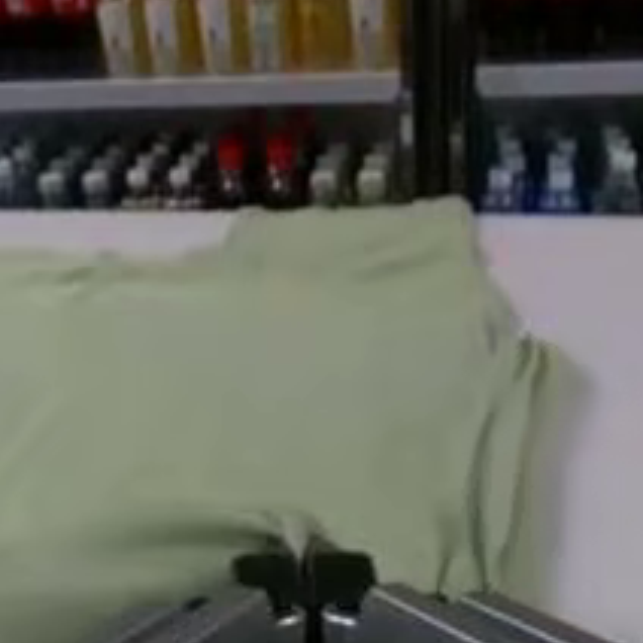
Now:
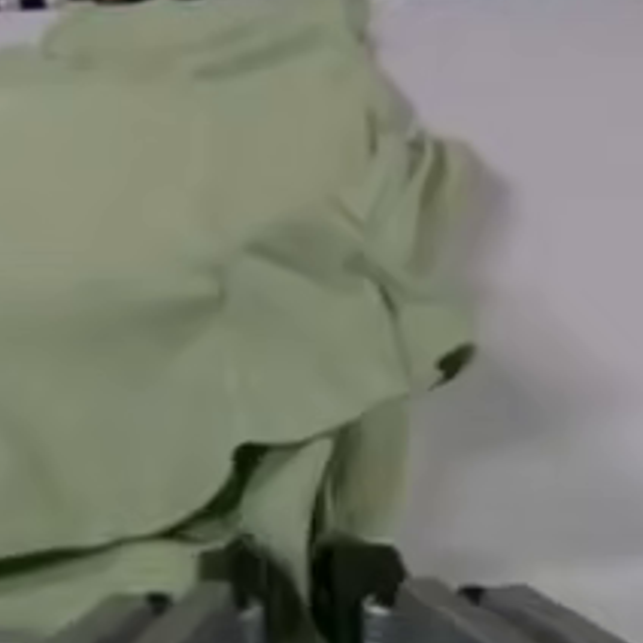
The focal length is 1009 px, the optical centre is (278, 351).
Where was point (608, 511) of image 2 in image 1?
[642, 609]
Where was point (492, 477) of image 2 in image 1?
[563, 583]
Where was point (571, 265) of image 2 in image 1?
[622, 438]
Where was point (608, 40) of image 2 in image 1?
out of view
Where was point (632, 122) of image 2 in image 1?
out of view
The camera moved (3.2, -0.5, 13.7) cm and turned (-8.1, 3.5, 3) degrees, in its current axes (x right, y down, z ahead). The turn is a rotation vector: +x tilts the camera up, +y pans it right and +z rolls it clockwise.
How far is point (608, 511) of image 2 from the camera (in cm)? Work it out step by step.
Same point in image 1: (642, 609)
Lens distortion: small
Without the rotation = (642, 609) rotated by (8.1, -3.5, -3) degrees = (575, 441)
Shift in y = 441 - 511 = -70 px
Pixels from centre = 441 - 351 = 90 px
Depth = (focal length * move down - pixels from centre * move ahead) / shift = (1009 * (-0.5) - 90 * 13.7) / (-70) = (-504.5 - 1233) / (-70) = -1737.5 / (-70) = 24.8 cm
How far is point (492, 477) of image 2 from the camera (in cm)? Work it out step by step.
Same point in image 1: (563, 583)
Lens distortion: small
Without the rotation = (563, 583) rotated by (8.1, -3.5, -3) degrees = (500, 421)
Shift in y = 421 - 477 = -56 px
Pixels from centre = 421 - 351 = 70 px
Depth = (focal length * move down - pixels from centre * move ahead) / shift = (1009 * (-0.5) - 70 * 13.7) / (-56) = (-504.5 - 959) / (-56) = -1463.5 / (-56) = 26.1 cm
